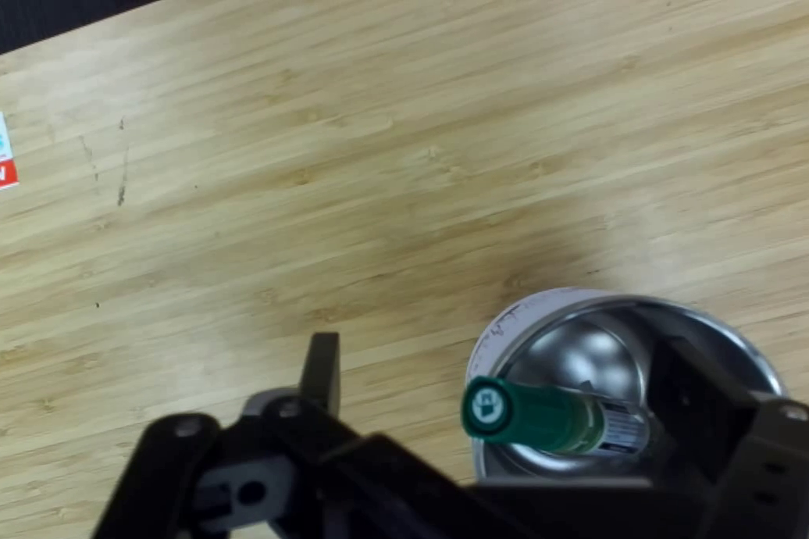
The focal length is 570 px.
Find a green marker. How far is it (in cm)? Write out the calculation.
Location: (559, 420)
Endpoints: (550, 451), (560, 388)
Apparent size = sqrt((560 - 550)**2 + (451 - 388)**2) = 64 px
True size ~ 1.7 cm
Distance = focal length * true size / apparent size = 570 * 1.7 / 64 = 15.1 cm
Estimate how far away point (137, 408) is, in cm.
26.8
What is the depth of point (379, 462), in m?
0.092
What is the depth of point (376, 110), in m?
0.252
